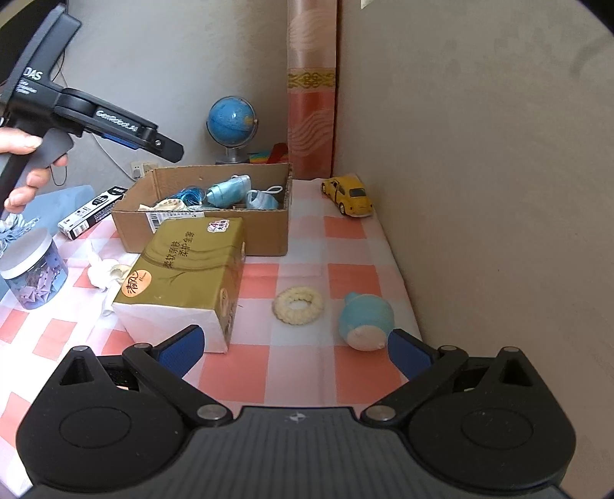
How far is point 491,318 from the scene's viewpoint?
156 millimetres

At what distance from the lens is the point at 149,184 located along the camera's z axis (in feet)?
1.30

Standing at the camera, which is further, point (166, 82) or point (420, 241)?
point (166, 82)

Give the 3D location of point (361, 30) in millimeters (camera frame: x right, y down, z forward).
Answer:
(127, -478, 432)

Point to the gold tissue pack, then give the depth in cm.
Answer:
(188, 276), 22.2 cm

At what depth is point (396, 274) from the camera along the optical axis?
0.32 meters

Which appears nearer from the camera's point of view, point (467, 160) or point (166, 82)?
point (467, 160)

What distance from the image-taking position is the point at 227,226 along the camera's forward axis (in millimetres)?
281

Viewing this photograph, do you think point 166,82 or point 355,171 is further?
point 166,82

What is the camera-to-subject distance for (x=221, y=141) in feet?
3.48

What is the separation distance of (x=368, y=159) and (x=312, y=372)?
0.39 m

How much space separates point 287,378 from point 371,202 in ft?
0.98

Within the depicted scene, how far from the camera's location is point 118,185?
131.5 centimetres

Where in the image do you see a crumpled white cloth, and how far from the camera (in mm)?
(101,273), 268 mm

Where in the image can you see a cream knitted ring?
[298,305]

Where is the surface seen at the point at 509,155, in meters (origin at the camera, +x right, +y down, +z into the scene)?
(0.129, -0.067, 0.132)

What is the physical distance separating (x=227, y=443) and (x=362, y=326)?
18.2 centimetres

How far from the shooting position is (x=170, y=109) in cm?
110.1

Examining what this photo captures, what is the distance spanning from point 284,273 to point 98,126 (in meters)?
0.24

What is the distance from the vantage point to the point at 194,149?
123.5 cm
